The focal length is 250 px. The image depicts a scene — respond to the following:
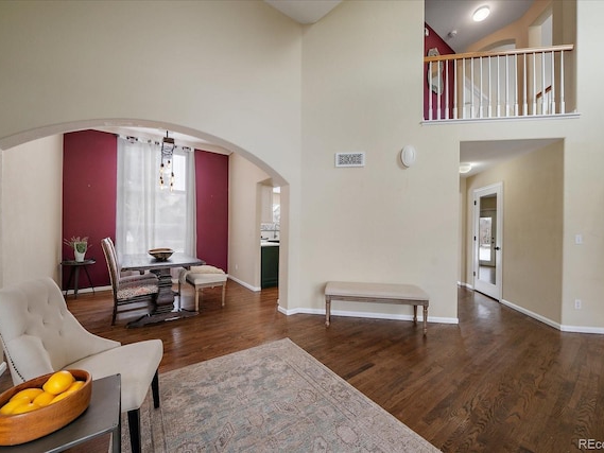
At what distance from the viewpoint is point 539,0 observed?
169 inches

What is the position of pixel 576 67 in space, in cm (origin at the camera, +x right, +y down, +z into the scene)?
(339, -196, 294)

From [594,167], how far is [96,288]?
25.8 ft

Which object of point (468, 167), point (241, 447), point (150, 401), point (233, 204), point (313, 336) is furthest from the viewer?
point (233, 204)

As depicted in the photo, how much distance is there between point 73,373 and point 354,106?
381cm

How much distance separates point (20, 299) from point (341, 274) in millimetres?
3053

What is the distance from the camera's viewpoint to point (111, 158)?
4.84m

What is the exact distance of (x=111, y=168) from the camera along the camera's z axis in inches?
191

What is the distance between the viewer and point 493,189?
4.37 metres

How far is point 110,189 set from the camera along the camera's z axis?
15.9 feet

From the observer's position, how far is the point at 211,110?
117 inches

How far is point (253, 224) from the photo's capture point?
4.97 m

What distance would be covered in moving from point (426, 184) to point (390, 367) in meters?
2.31

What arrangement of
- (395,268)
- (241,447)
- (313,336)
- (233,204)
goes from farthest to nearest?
(233,204) → (395,268) → (313,336) → (241,447)

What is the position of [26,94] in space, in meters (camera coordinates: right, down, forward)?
(-2.31, -1.10, 2.13)

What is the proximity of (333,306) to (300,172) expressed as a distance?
2027 mm

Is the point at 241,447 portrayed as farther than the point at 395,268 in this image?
No

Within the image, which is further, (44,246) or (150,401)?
(44,246)

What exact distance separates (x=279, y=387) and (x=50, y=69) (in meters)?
3.33

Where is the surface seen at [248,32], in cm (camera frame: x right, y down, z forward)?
(-69, -256, 326)

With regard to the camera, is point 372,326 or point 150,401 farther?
point 372,326

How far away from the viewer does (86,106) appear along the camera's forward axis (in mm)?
2322

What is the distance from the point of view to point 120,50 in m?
2.48
